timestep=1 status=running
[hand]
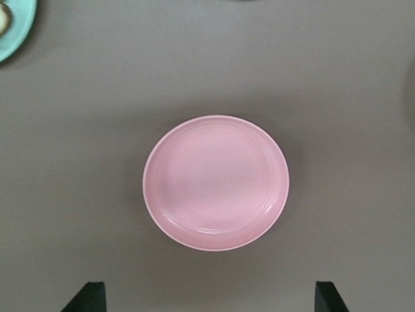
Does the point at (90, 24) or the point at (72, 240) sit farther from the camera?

the point at (72, 240)

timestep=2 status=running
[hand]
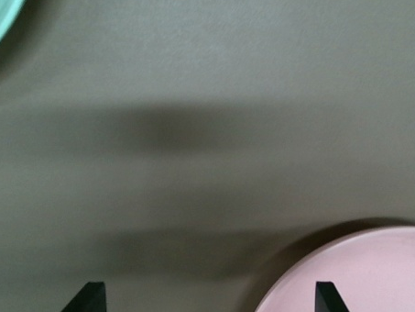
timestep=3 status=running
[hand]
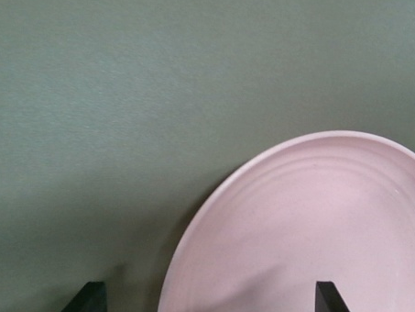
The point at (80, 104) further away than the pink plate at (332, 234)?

no

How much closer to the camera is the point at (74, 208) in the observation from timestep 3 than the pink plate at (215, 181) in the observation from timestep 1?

32.6 cm

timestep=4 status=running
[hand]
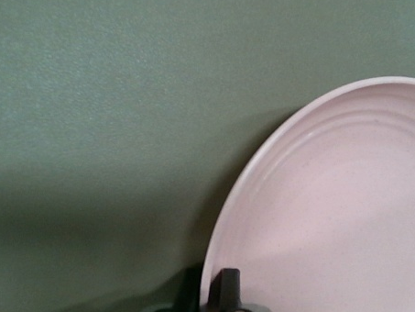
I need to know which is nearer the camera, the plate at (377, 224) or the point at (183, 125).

the point at (183, 125)

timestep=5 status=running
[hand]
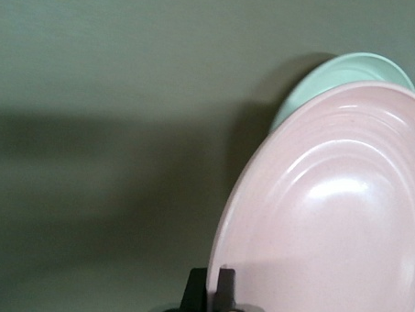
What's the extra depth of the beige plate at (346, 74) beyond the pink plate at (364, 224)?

12.1 cm

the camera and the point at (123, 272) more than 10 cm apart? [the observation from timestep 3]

yes

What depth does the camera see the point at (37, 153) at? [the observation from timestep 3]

17.7 cm

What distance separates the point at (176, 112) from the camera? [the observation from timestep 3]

19.3 cm

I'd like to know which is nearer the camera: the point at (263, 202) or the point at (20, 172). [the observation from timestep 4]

the point at (20, 172)

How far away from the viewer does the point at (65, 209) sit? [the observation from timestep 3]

17.9 cm

